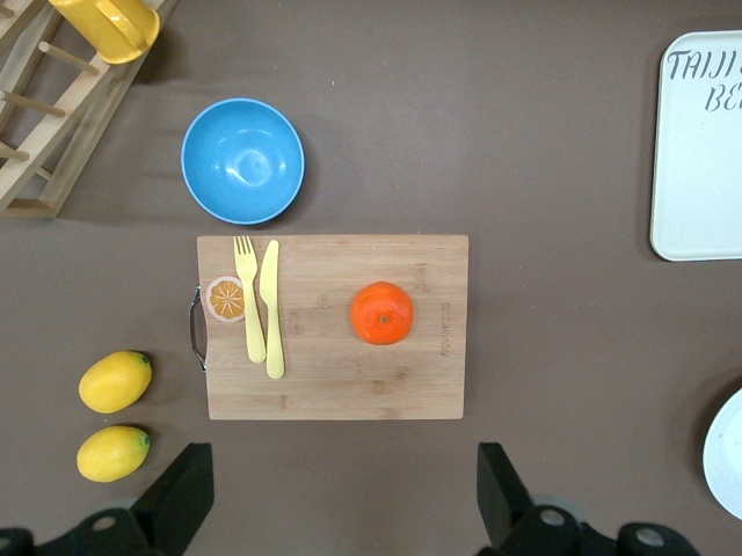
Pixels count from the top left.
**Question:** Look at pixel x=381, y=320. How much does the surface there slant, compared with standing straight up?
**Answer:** Roughly 84°.

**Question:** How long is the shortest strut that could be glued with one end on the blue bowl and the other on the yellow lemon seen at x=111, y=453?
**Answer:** Roughly 29.1 cm.

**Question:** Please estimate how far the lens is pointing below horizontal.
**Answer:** Roughly 82°.

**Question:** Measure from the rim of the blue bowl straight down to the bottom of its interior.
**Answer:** Roughly 4.0 cm.

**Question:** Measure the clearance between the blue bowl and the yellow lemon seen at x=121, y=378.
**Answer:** Roughly 19.9 cm.

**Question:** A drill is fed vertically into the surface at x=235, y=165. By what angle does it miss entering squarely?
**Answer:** Roughly 17°.

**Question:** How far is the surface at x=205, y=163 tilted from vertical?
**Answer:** Roughly 41°.

